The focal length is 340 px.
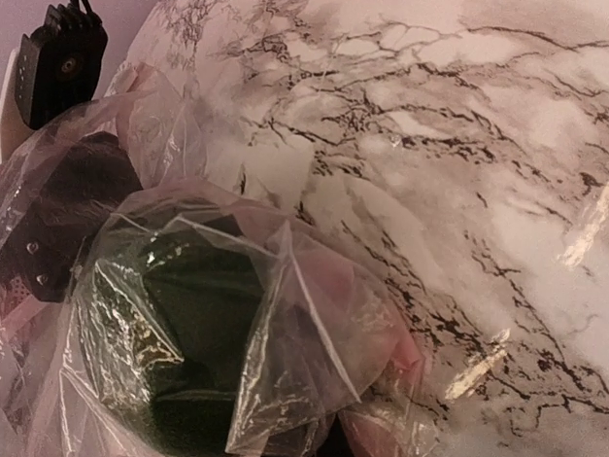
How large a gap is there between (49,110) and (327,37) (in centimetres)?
13.2

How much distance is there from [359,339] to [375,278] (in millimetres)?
19

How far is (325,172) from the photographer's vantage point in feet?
0.38

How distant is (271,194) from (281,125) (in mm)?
31

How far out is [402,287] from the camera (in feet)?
0.29

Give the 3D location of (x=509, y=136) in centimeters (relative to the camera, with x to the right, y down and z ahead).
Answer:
(5.5, -2.5, 7.6)

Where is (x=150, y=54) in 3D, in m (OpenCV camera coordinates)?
(-0.187, -0.211, 0.340)

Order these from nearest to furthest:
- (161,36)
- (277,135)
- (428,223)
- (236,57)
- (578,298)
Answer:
(578,298) < (428,223) < (277,135) < (236,57) < (161,36)

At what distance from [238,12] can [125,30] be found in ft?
1.51

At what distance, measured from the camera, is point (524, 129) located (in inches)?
2.91

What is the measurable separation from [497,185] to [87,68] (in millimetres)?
169

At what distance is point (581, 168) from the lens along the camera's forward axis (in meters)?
0.06

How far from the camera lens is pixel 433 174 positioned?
89 millimetres

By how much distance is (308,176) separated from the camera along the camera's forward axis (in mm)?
121

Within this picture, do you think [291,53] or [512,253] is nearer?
[512,253]

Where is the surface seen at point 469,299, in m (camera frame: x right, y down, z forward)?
(0.041, 0.018, 0.076)

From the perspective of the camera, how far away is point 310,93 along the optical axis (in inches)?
5.15

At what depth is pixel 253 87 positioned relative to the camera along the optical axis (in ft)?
0.52

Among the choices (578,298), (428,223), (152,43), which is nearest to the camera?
(578,298)

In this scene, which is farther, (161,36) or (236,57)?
(161,36)

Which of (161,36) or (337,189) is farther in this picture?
(161,36)

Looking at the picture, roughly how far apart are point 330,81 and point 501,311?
102 millimetres

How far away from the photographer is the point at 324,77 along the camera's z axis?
128mm
